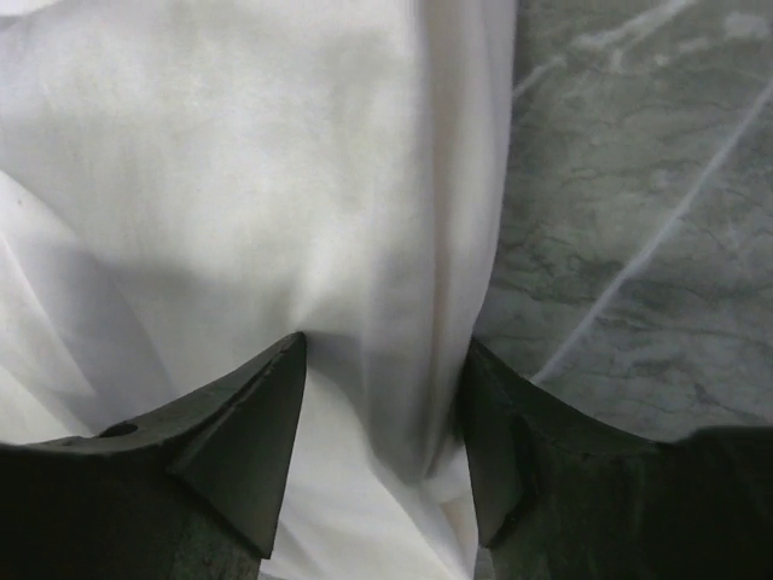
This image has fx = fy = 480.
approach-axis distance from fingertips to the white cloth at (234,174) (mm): 42
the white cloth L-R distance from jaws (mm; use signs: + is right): -46
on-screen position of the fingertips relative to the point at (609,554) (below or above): above
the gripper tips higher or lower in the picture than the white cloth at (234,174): lower
